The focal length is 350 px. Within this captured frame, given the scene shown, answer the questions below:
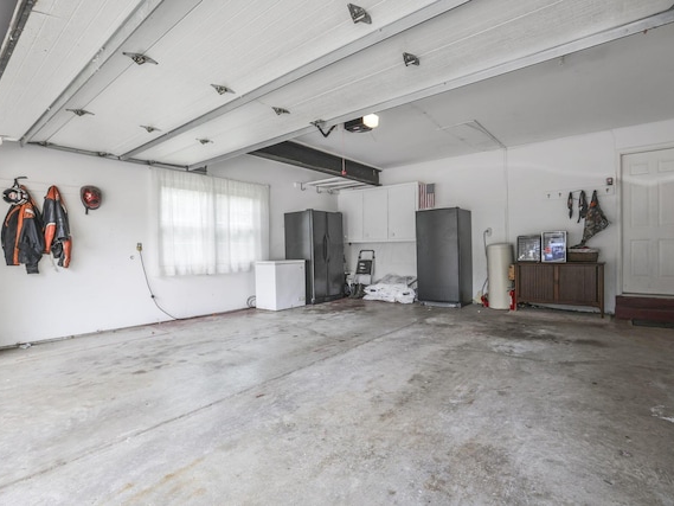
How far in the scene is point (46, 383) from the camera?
3.09m

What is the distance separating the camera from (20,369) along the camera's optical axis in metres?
3.48

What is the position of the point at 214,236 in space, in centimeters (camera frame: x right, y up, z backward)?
(-212, 29, -611)

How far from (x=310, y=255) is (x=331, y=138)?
237 centimetres

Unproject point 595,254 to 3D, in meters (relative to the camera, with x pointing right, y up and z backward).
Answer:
(3.98, -0.02, -5.24)

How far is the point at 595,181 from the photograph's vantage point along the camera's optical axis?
18.4 ft

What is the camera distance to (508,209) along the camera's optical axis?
6464 millimetres

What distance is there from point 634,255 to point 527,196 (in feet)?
6.04

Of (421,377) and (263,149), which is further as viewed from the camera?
(263,149)

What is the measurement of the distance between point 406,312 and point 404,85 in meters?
3.99

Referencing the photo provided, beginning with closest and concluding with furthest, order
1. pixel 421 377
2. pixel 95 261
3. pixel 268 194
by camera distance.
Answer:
pixel 421 377 → pixel 95 261 → pixel 268 194

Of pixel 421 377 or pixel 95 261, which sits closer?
pixel 421 377

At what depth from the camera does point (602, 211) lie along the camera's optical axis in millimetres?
5521

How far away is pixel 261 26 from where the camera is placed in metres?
2.17

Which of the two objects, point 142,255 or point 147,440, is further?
point 142,255

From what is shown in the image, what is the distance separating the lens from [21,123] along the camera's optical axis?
11.6ft

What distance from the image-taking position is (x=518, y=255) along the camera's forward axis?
6112mm

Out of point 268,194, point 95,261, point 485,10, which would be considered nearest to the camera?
point 485,10

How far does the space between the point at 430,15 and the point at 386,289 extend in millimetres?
5751

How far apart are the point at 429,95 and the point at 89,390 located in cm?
385

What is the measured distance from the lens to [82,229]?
4790 mm

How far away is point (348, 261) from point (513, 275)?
390cm

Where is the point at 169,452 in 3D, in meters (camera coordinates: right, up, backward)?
(-0.94, -1.12, -1.98)
